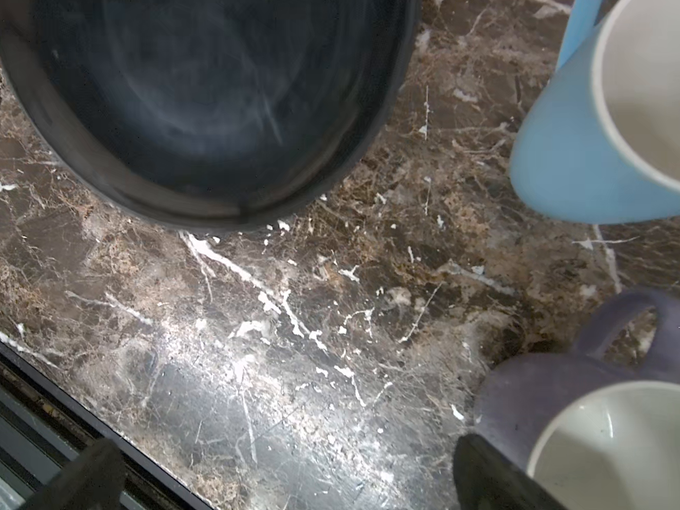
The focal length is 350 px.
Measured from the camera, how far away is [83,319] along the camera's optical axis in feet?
0.822

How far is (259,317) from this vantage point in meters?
0.242

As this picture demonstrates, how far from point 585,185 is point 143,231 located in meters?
0.270

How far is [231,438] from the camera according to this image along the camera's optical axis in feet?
0.782

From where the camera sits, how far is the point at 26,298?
25.5 cm

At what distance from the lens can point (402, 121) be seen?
0.805 ft

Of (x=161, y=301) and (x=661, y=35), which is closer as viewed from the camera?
(x=661, y=35)

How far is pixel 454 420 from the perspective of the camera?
232 millimetres

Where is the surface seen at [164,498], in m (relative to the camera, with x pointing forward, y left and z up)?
(0.243, 0.133, -0.173)

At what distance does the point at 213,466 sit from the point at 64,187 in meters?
0.241

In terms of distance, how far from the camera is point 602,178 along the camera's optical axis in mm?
149

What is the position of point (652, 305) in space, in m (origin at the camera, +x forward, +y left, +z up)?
(0.175, -0.136, -0.021)

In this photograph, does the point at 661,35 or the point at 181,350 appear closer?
the point at 661,35

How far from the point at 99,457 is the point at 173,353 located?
0.597 feet

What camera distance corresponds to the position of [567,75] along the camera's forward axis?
0.504 feet

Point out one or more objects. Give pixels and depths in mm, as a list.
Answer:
- purple mug [544, 396]: 163 mm

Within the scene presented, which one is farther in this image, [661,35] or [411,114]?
[411,114]

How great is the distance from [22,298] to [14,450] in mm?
116
